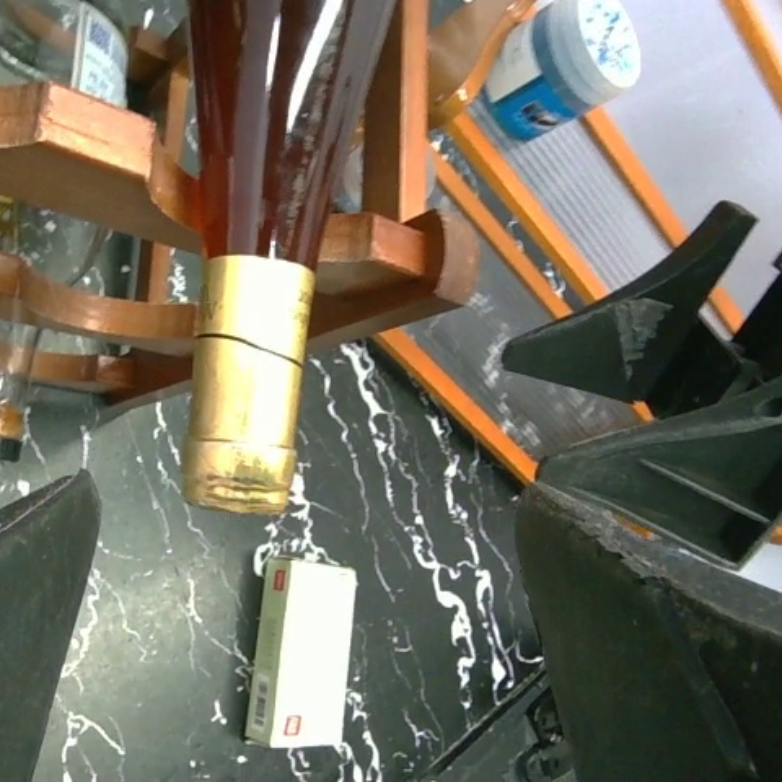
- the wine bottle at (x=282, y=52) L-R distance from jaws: left 5 mm
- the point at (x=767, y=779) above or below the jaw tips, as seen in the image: below
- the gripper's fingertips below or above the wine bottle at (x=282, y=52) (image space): below
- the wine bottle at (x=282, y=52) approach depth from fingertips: 95 mm
